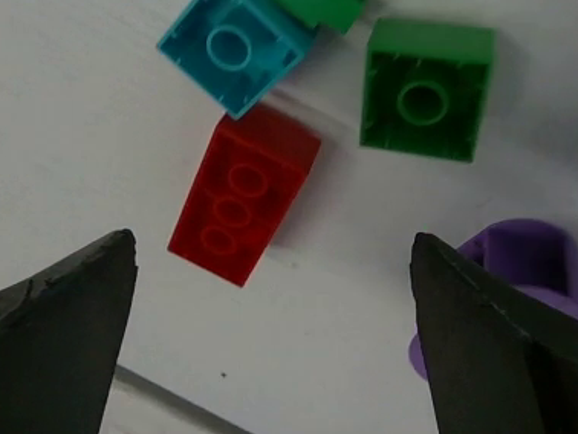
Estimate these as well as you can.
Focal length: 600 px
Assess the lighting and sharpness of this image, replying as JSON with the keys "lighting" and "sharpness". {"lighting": "dim", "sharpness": "slightly blurry"}
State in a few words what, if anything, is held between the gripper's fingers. Nothing, the gripper is open
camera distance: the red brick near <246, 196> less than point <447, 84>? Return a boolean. false
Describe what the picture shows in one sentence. Two dark gripper fingers reach in from the bottom of the view over a pale surface scattered with red, blue, green and purple toy bricks or similar plastic pieces.
